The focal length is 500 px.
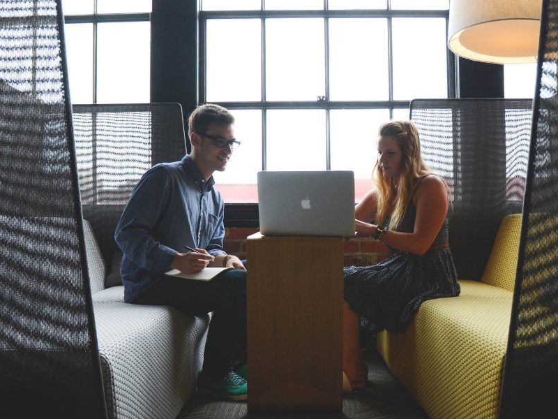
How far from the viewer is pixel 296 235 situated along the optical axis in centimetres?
178

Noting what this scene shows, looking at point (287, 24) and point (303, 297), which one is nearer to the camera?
point (303, 297)

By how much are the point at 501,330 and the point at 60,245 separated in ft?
3.71

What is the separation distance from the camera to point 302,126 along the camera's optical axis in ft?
9.88

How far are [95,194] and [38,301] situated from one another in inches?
64.4

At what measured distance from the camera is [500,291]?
83.1 inches

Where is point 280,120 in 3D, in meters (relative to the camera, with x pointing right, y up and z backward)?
(0.01, 0.54, -3.02)

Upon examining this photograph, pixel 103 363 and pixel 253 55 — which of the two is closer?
pixel 103 363

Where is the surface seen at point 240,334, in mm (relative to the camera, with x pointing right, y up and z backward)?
(-153, -505, -2022)

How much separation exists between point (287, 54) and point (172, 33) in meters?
0.69

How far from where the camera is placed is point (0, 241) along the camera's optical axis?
3.27 ft

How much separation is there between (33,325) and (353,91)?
2391 millimetres

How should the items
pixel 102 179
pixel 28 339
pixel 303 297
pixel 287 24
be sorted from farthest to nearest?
pixel 287 24 → pixel 102 179 → pixel 303 297 → pixel 28 339

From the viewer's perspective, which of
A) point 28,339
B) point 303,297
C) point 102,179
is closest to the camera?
point 28,339

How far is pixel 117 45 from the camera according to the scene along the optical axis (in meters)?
3.08

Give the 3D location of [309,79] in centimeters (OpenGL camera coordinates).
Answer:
(18, 78, -301)

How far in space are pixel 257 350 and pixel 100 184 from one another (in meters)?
1.32

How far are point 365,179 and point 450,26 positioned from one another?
1207 millimetres

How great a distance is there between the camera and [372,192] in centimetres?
244

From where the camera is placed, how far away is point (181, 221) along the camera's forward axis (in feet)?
6.41

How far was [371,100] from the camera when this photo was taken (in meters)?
2.99

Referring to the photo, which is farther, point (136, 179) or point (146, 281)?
point (136, 179)

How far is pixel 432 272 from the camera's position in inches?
79.4
